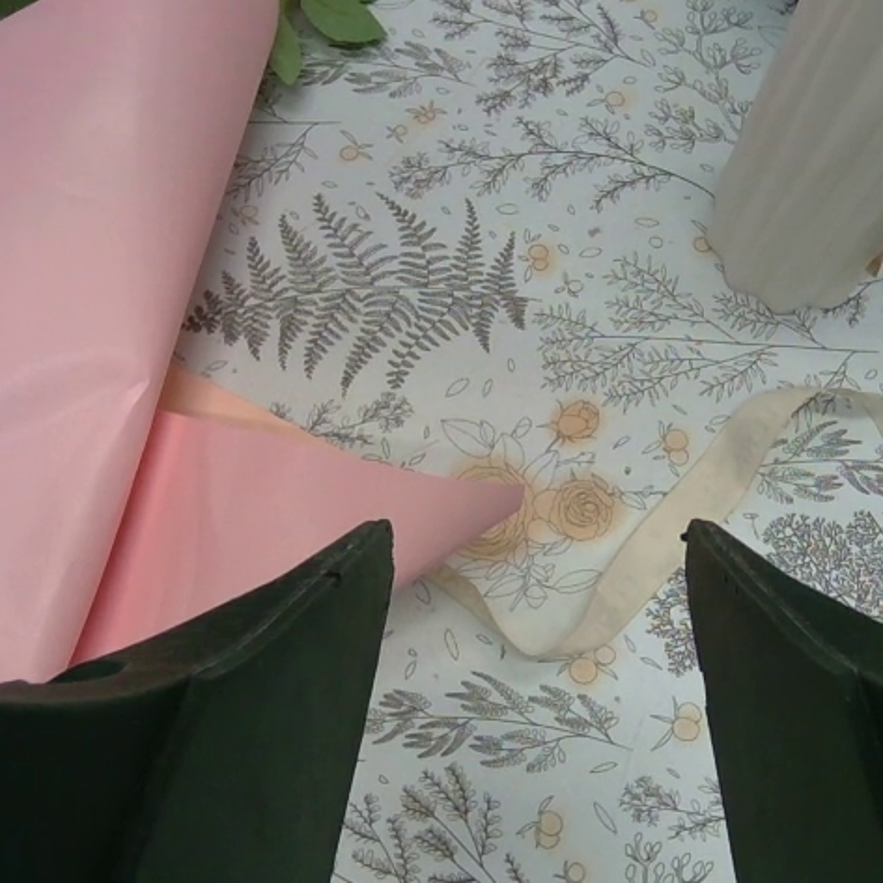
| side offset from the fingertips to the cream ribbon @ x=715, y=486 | Right 0.08 metres. |
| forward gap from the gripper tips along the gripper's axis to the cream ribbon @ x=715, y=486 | 0.11 metres. |
